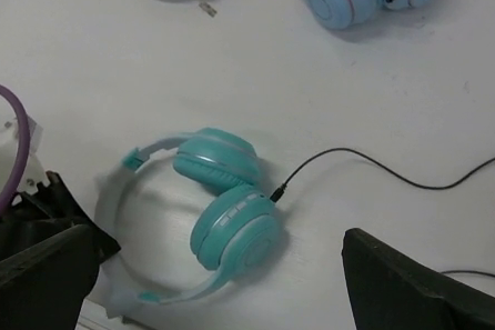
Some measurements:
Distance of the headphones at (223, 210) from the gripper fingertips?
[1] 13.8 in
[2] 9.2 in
2

